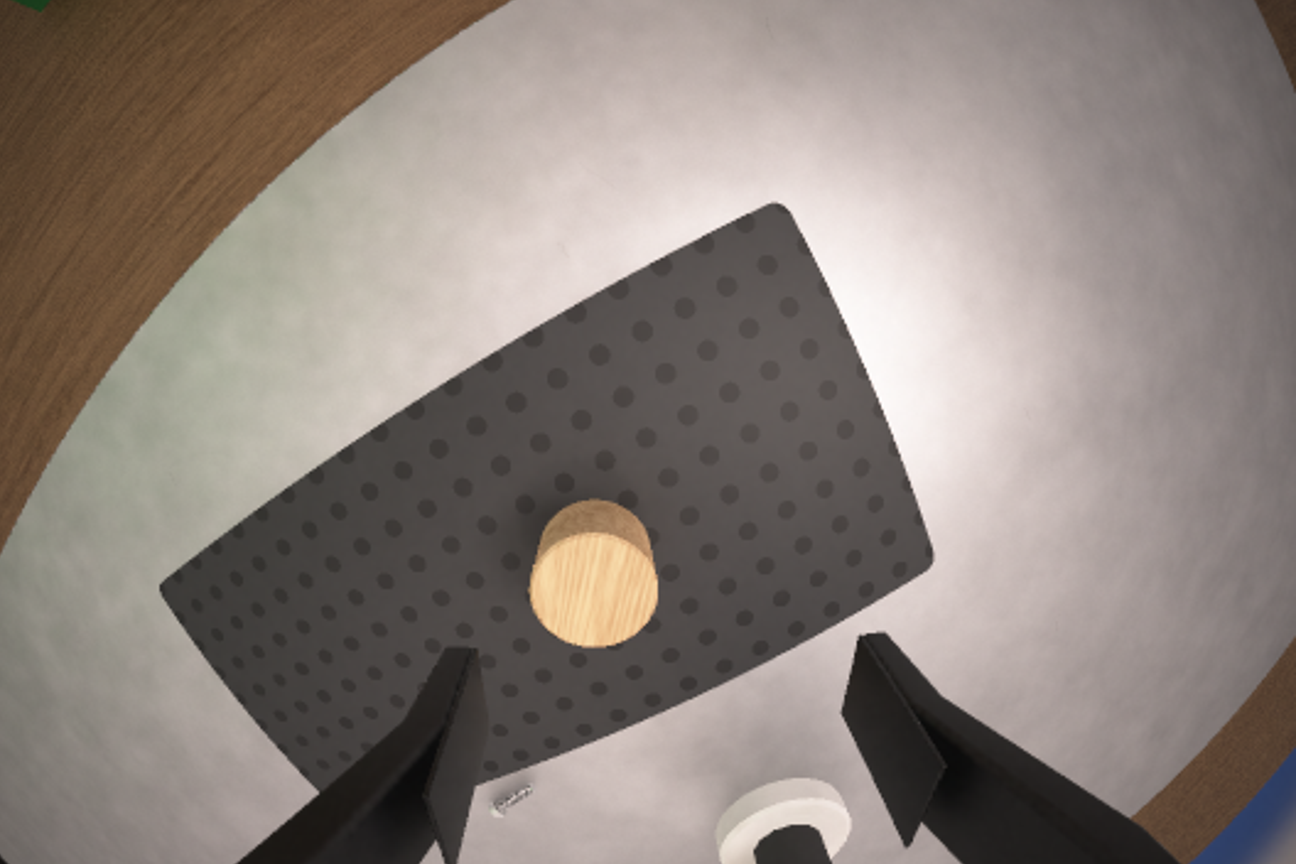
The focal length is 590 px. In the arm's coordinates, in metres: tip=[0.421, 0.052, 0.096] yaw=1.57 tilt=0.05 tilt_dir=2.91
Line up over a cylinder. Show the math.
Cylinder: at (595, 575)
Spot straight below the gripper: (628, 453)
Offset right in the image ≈ -0.016 m
Offset up in the image ≈ -0.040 m
Image right, in the arm's axes = (cos(yaw), sin(yaw)) = (cos(1.57), sin(1.57)) = (0.001, 1.000)
Image up, in the arm's axes = (-sin(yaw), cos(yaw)) = (-1.000, 0.001)
Move = offset right × image right + offset up × image up = -0.016 × (0.001, 1.000) + (-0.040) × (-1.000, 0.001) = (0.040, -0.016) m
Target = tip + move = (0.421, 0.052) + (0.040, -0.016) = (0.461, 0.036) m
Distance to move = √(0.040² + (-0.016)²) = 0.043 m
Lined up already (within 0.02 m)? 0.043 ≥ 0.02, so no
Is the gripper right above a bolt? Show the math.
Bolt: at (509, 801)
Spot straight below the gripper: (628, 453)
Offset right in the image ≈ -0.075 m
Offset up in the image ≈ -0.217 m
Image right, in the arm's axes = (cos(yaw), sin(yaw)) = (cos(1.57), sin(1.57)) = (0.001, 1.000)
Image up, in the arm's axes = (-sin(yaw), cos(yaw)) = (-1.000, 0.001)
Move = offset right × image right + offset up × image up = -0.075 × (0.001, 1.000) + (-0.217) × (-1.000, 0.001) = (0.217, -0.075) m
Target = tip + move = (0.421, 0.052) + (0.217, -0.075) = (0.638, -0.023) m
Distance to move = √(0.217² + (-0.075)²) = 0.230 m
Lined up (within 0.02 m)? 0.230 ≥ 0.02, so no
